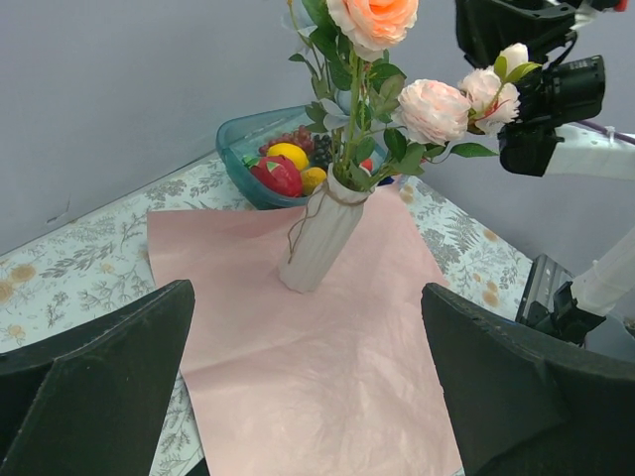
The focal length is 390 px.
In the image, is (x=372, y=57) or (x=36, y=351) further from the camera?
(x=372, y=57)

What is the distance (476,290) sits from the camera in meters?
0.835

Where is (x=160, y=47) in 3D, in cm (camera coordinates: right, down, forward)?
(-22.1, -28.7, 56.9)

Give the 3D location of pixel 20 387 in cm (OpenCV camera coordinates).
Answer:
(-4.6, 2.3, 6.1)

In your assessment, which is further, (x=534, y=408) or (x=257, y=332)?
(x=257, y=332)

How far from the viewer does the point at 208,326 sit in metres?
0.578

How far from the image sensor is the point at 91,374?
3.17 inches

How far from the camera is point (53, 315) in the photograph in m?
0.519

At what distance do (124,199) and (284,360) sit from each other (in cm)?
40.0

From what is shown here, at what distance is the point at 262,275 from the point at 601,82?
0.539m

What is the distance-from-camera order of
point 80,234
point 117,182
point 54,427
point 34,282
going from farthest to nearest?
point 117,182
point 80,234
point 34,282
point 54,427

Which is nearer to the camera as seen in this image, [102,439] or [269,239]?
[102,439]

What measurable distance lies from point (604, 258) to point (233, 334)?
2.041 feet

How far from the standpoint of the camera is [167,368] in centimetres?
12.3

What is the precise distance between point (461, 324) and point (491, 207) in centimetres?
100.6

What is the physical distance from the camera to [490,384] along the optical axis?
9.2 centimetres

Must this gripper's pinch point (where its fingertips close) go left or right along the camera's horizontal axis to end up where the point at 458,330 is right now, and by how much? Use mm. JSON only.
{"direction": "right", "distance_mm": 44}

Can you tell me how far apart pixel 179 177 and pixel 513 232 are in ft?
2.742

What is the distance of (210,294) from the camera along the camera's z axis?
61.5 cm

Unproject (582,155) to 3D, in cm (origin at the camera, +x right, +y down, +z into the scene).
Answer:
(36.4, -11.5, 51.2)

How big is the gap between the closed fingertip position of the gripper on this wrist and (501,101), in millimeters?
348

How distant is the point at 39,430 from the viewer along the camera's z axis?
0.215ft

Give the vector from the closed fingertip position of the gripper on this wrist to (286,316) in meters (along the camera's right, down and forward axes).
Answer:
(-0.037, 0.105, 0.488)

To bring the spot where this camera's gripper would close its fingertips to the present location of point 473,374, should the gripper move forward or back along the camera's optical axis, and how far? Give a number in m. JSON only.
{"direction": "back", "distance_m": 0.047}

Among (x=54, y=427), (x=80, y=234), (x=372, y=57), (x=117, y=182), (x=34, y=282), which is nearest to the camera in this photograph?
(x=54, y=427)

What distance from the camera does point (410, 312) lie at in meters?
0.731

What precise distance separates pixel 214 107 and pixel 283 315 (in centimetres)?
42.9
